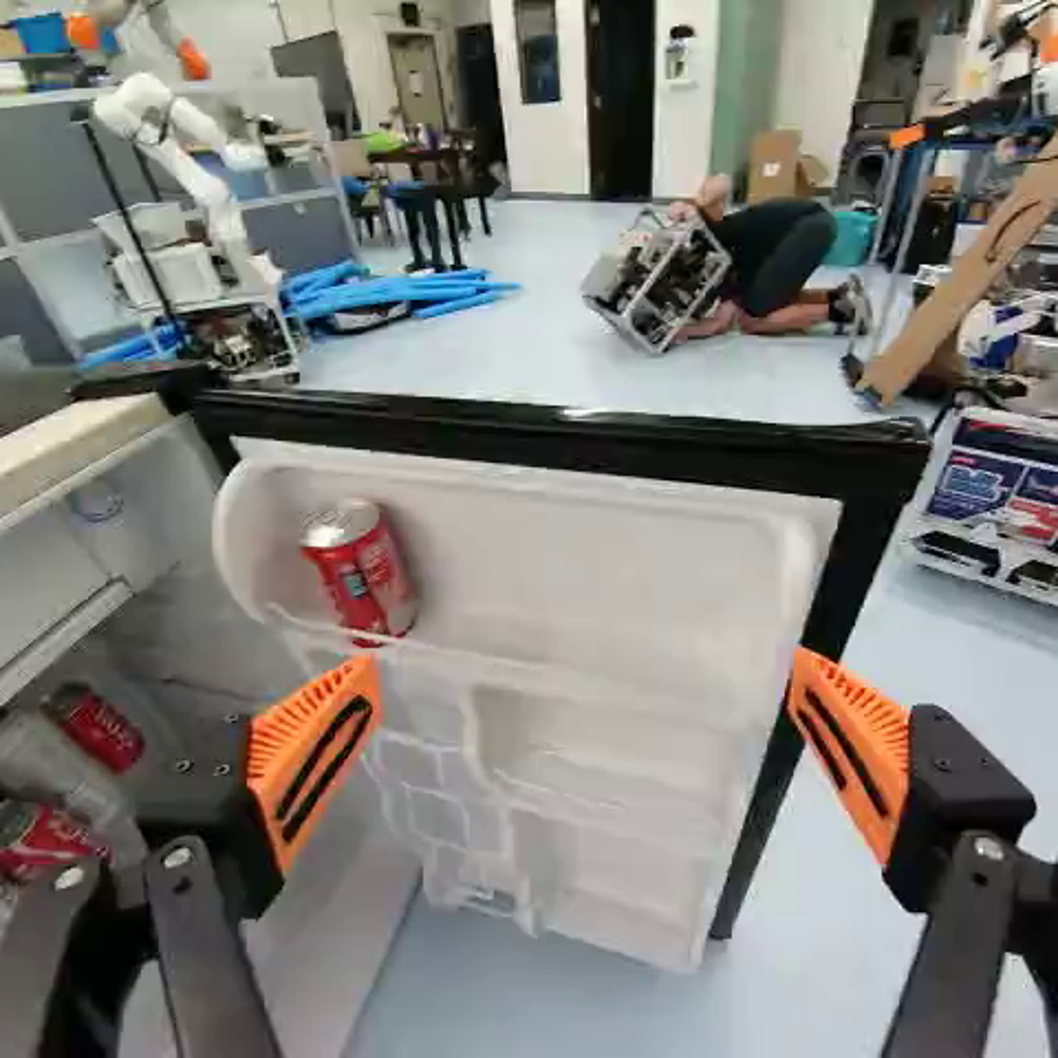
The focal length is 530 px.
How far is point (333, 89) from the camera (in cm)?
549.5
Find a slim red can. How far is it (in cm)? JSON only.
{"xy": [355, 552], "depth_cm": 35.0}
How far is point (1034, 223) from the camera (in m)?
1.49
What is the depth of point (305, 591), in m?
0.41
